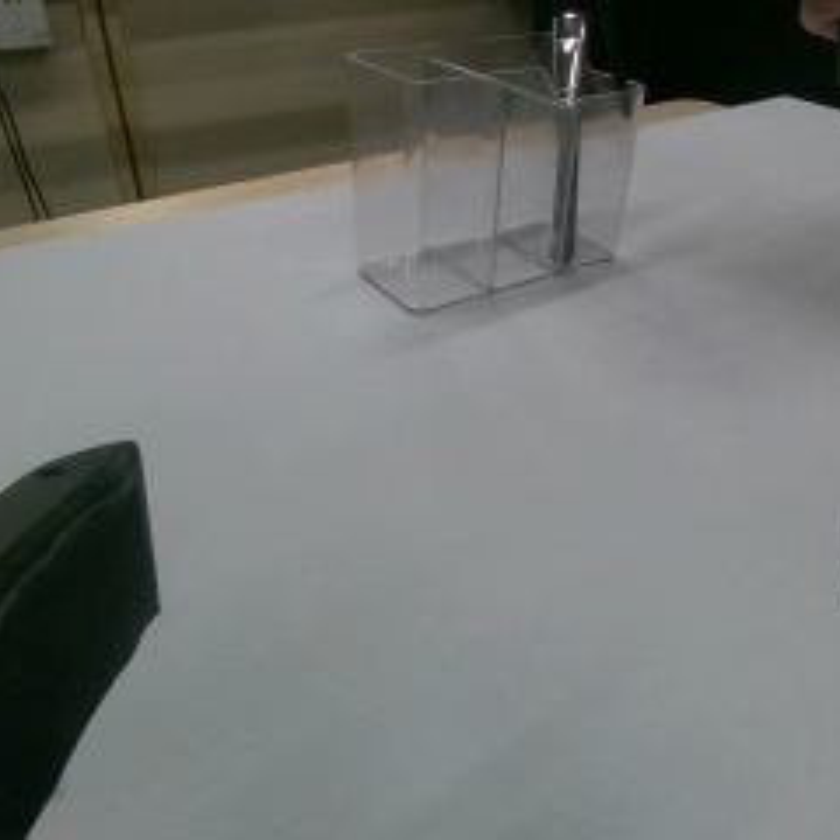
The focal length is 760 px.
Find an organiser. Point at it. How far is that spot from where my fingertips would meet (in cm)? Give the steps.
Where the fingertips would meet: pixel (493, 471), depth ≈ 11.4 cm
Organiser: pixel (467, 194), depth ≈ 32.1 cm
Forward = object depth - fingertip depth = 32.1 - 11.4 = 20.7 cm
Right of the fingertips ≈ 0.7 cm
Down from the fingertips ≈ -10.3 cm
Distance = √(forward² + right² + down²) = √(20.7² + 0.7² + (-10.3)²) = 23.1 cm
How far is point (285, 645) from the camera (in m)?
0.200
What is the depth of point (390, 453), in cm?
26.5
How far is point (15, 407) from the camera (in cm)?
28.5
